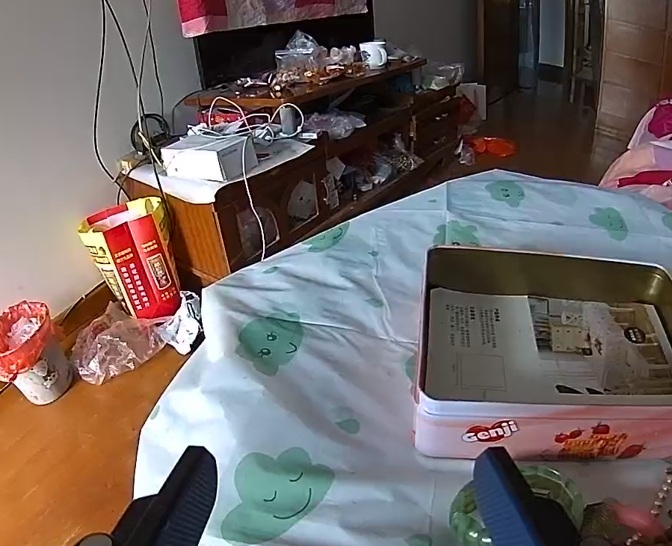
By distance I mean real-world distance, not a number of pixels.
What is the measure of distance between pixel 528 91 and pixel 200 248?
363.3 centimetres

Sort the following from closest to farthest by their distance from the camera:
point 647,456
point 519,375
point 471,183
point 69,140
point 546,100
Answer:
point 647,456 → point 519,375 → point 471,183 → point 69,140 → point 546,100

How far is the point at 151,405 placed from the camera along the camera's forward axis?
3.442ft

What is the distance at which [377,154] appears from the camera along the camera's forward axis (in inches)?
68.14

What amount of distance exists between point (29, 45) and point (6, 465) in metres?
1.13

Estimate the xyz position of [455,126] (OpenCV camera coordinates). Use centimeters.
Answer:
(56.1, -71.1, 206.7)

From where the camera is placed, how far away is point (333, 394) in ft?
0.89

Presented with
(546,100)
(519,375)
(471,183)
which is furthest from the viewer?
(546,100)

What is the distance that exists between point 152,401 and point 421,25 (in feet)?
7.45

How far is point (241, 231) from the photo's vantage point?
121.1cm

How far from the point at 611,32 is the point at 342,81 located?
217.9 centimetres

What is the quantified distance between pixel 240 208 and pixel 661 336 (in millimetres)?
1044

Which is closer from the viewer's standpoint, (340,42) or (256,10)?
(256,10)

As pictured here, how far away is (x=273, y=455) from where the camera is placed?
0.23 meters

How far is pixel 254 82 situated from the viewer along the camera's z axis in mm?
1384

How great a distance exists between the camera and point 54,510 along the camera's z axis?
80.6 cm

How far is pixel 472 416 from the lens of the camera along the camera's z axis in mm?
213

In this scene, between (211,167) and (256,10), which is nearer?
(211,167)

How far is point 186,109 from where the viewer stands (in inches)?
55.68

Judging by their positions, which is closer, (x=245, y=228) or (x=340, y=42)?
(x=245, y=228)

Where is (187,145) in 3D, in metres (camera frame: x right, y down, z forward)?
(-0.385, -0.340, 1.128)

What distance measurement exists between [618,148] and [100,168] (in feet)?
9.52

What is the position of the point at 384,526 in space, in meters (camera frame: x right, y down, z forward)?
(0.023, 0.120, 0.195)
